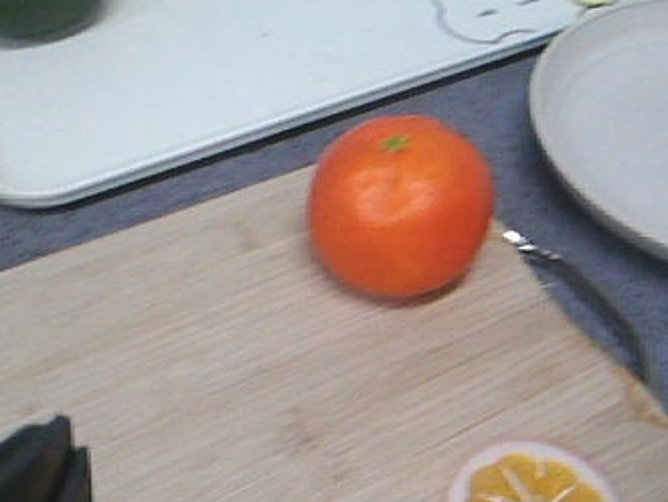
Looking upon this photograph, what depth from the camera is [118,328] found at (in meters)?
0.374

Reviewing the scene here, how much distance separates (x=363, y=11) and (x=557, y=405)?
0.276 m

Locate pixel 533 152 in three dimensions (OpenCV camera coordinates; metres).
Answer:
(0.095, -0.047, 0.467)

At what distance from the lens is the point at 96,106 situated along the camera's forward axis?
1.583 feet

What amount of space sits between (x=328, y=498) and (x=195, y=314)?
0.306ft

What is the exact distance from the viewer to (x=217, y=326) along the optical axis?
375mm

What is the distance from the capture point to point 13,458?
0.323ft

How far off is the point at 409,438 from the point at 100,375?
11.2cm

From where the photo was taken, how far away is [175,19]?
53.5 centimetres

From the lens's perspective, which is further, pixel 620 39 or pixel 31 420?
pixel 620 39

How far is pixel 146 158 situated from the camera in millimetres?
440

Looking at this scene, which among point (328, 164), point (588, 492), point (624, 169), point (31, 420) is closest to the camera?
point (588, 492)

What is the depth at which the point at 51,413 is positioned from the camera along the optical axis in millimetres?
348

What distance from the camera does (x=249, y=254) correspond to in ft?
1.315

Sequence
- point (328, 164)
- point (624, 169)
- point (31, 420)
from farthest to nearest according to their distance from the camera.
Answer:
point (624, 169), point (328, 164), point (31, 420)

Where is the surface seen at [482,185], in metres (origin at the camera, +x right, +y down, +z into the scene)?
(0.055, -0.025, 0.367)

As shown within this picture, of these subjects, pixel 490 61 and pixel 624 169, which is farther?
pixel 490 61

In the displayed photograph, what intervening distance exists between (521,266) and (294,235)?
0.093 meters

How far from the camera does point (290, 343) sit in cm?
37.0

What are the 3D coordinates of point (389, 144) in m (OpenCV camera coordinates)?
(0.021, -0.039, 0.364)

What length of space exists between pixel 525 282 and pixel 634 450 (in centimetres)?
8.2

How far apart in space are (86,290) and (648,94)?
0.943 ft

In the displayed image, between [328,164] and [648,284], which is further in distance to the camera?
[648,284]
